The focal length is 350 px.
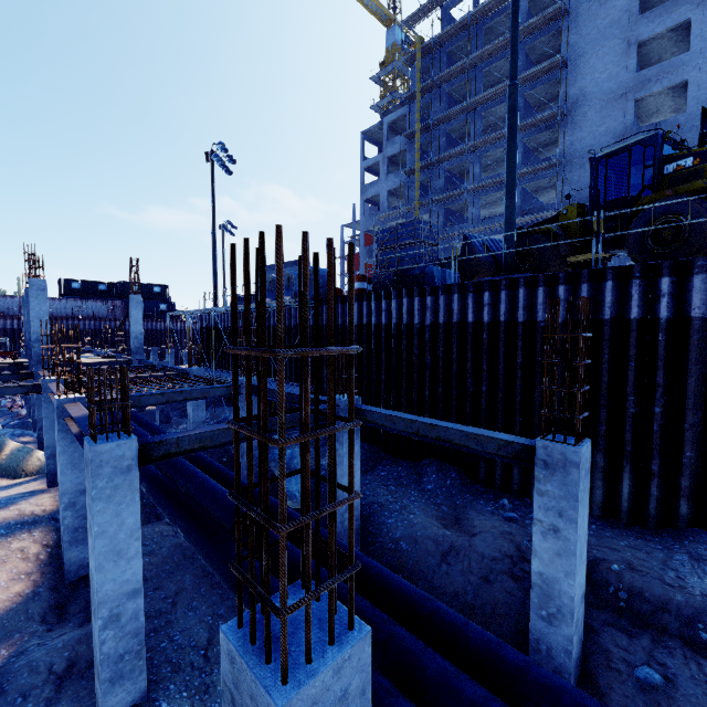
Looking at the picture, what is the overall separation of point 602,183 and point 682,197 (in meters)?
24.0

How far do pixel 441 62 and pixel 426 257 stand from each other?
3678cm

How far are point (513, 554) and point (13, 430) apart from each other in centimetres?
2902

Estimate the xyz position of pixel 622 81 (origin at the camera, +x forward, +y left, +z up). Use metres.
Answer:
(26.73, -20.34, 20.59)

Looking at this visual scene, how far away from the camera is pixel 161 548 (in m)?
10.6

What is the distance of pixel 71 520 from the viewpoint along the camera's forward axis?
29.6 feet

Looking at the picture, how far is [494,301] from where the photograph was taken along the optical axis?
10469 mm

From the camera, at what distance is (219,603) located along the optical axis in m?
8.08

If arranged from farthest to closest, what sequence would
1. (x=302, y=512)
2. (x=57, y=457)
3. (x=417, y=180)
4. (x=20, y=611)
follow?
(x=417, y=180) → (x=20, y=611) → (x=57, y=457) → (x=302, y=512)

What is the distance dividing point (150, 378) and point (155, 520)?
5.61m

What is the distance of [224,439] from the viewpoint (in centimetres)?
685

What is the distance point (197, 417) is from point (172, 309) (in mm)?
39304

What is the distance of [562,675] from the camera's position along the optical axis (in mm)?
5352

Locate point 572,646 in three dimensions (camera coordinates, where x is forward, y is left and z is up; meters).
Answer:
(5.24, -3.25, -4.35)

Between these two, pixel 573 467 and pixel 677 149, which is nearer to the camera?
pixel 573 467

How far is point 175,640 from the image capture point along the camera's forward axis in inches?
287

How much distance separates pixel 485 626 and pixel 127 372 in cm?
791

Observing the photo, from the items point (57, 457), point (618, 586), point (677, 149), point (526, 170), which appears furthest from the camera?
point (526, 170)

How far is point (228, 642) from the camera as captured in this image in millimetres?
1926

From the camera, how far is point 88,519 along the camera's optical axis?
5516mm

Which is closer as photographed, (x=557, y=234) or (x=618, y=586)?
(x=618, y=586)

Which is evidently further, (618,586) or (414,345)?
(414,345)

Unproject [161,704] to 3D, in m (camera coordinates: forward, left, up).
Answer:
(5.82, 3.16, -5.78)
